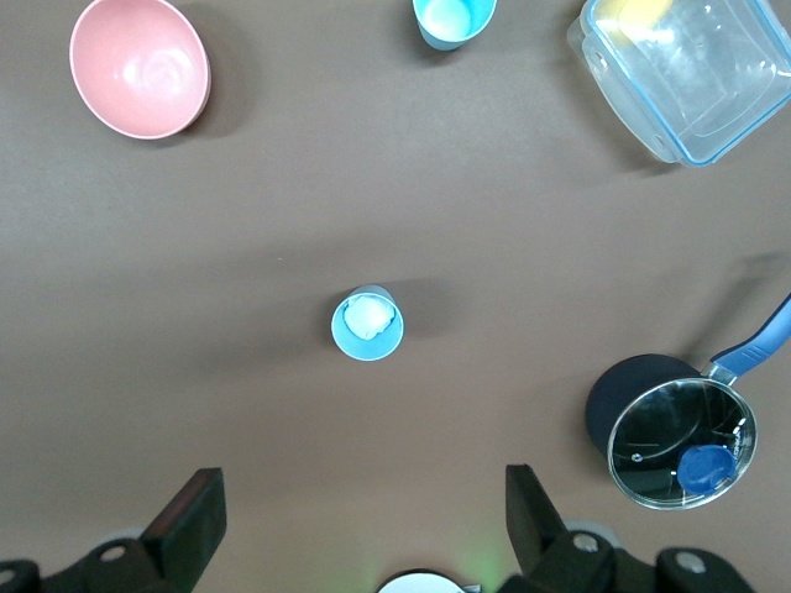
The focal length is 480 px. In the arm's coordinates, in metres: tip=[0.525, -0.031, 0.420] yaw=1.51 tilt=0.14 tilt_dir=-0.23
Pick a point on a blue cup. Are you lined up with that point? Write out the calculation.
Blue cup: at (372, 349)
Spot straight below the gripper: (393, 259)
Error right in the picture ≈ -0.024 m
Error up in the picture ≈ -0.092 m
Picture right, in the arm's axes = (cos(yaw), sin(yaw)) = (cos(1.51), sin(1.51)) = (0.061, 0.998)
Picture up, in the arm's axes = (-sin(yaw), cos(yaw)) = (-0.998, 0.061)
Move = error right × picture right + error up × picture up = -0.024 × (0.061, 0.998) + (-0.092) × (-0.998, 0.061) = (0.090, -0.030) m
New position = tip + move = (0.525, -0.031) + (0.090, -0.030) = (0.615, -0.061) m
Distance to move = √(0.090² + (-0.030)²) = 0.095 m
Lined up (within 0.02 m)? 0.095 ≥ 0.02, so no
